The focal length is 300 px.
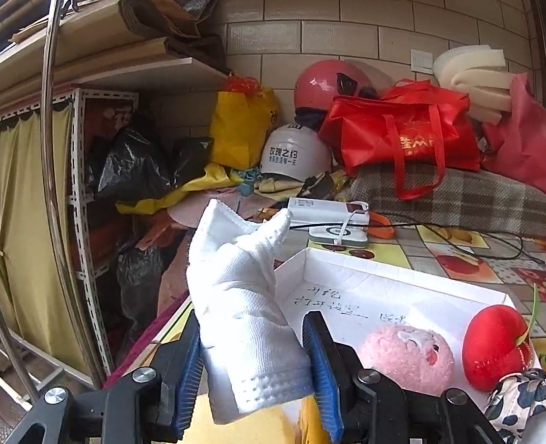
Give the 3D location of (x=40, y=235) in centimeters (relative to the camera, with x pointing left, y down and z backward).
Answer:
(76.8, 2.7, -79.2)

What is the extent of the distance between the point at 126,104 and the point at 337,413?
1.089 m

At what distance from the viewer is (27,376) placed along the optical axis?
0.459m

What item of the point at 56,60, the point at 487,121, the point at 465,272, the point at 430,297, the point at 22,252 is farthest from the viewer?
the point at 22,252

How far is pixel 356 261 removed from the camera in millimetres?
324

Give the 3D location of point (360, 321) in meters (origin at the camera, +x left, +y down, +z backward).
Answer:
(-0.086, 0.094, -0.274)

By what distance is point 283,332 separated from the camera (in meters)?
0.089

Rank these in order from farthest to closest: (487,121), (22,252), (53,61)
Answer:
(22,252) > (487,121) > (53,61)

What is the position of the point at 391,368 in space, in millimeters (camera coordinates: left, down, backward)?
(-79, 94, -172)

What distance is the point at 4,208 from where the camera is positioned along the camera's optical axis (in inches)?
31.79

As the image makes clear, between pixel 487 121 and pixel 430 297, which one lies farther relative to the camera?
pixel 487 121

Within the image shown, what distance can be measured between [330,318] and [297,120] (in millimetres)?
692

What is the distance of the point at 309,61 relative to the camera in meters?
0.959

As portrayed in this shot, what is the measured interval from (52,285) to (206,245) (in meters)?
1.030

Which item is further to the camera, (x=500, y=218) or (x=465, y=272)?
(x=500, y=218)

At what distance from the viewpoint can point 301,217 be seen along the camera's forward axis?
20.33 inches

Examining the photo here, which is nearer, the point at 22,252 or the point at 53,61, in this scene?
the point at 53,61

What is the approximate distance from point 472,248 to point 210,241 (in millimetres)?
555

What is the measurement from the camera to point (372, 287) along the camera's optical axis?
0.314 metres

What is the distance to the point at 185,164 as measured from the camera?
32.55 inches

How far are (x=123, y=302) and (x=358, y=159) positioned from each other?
0.819 metres

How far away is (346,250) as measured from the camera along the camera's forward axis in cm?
46.2

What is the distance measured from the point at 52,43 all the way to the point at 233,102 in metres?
0.494
